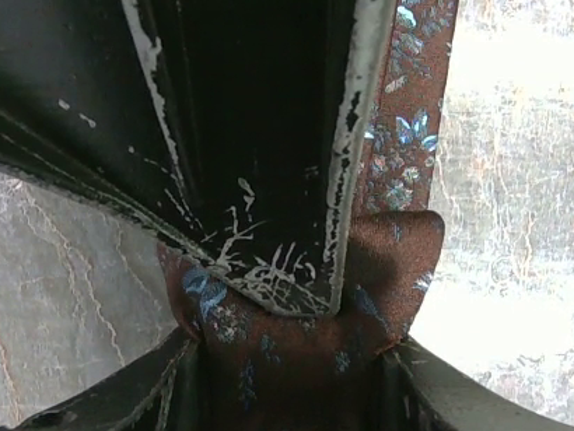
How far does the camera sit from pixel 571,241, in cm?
15.2 cm
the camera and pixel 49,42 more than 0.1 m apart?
no
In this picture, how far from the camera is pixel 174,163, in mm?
77 mm
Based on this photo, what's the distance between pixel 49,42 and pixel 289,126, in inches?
1.2 in
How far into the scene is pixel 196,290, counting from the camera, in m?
0.120 m
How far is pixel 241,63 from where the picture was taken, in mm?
64 mm
